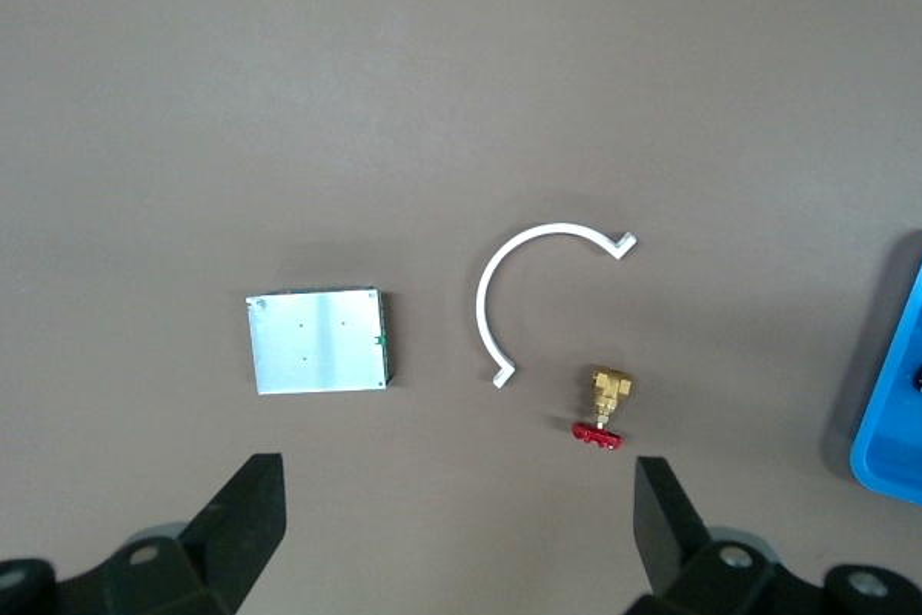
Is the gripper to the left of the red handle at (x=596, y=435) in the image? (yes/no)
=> yes
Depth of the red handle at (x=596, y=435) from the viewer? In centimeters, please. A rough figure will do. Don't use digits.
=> fifty-seven centimetres
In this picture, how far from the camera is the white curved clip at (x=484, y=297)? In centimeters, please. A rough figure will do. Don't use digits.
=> sixty centimetres
